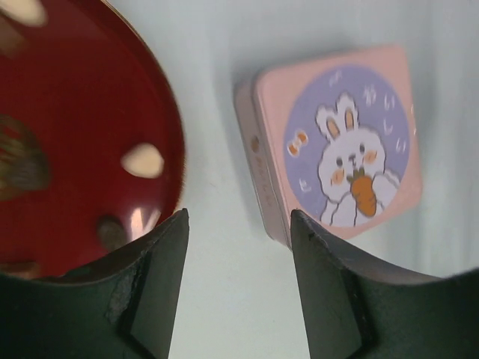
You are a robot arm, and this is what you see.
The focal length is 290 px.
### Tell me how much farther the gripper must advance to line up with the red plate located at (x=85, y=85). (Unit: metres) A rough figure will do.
0.14 m

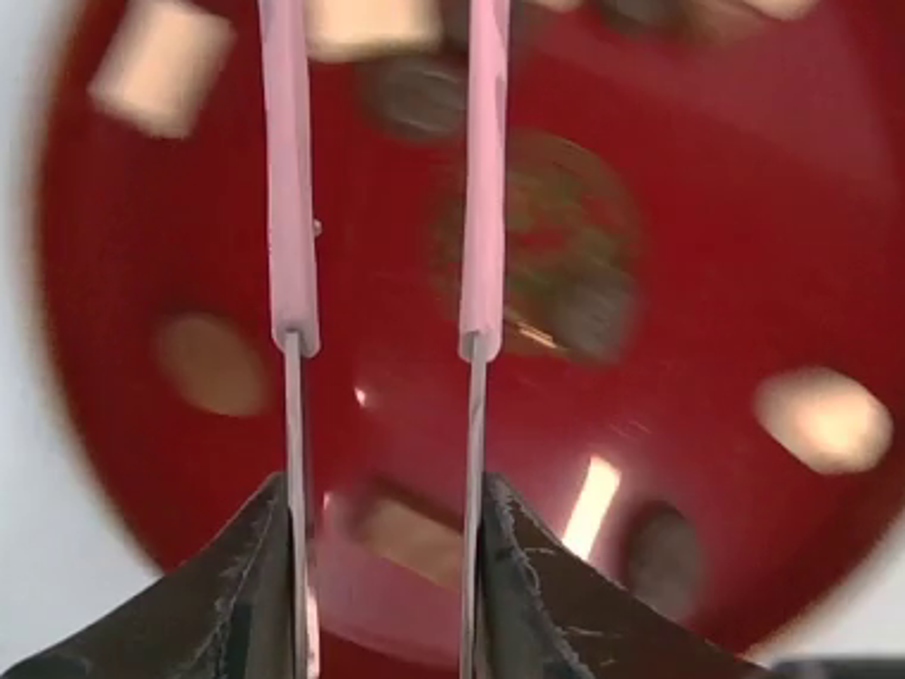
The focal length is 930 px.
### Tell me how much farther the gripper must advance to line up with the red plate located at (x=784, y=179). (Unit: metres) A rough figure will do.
0.16 m

